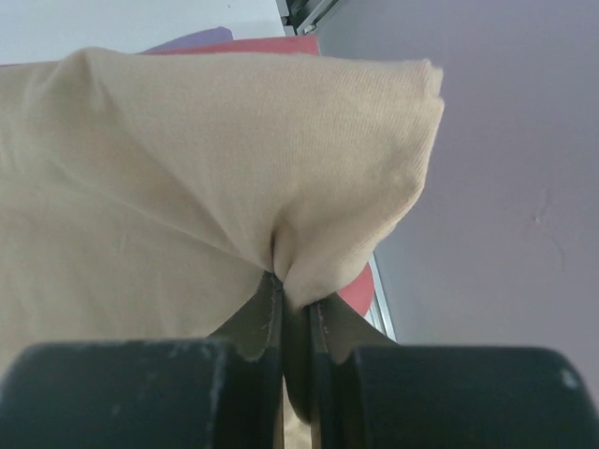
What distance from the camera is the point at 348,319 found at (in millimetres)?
88

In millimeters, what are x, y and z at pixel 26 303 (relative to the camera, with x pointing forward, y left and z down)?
(176, 137, 37)

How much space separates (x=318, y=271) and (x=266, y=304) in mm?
18

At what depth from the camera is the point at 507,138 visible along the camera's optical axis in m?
0.218

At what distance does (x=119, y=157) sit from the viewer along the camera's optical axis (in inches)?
5.63

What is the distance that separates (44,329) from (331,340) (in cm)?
17.3

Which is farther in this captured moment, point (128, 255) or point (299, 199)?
point (128, 255)

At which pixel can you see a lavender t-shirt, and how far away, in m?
[195,39], 0.275 m

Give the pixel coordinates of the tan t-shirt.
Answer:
[187,140]

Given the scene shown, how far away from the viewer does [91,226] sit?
173 millimetres

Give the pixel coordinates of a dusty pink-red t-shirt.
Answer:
(360,288)

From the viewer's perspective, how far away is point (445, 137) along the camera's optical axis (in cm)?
25.6

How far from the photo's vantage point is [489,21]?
0.671 feet

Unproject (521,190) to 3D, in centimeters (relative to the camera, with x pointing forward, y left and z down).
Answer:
(22.1, -13.5, -2.4)

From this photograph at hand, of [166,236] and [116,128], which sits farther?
[166,236]

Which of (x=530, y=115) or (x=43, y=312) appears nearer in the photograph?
(x=43, y=312)

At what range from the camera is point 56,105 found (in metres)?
0.145

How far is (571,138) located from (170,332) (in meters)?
0.228

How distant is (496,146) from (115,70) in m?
0.213

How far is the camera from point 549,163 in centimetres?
20.2
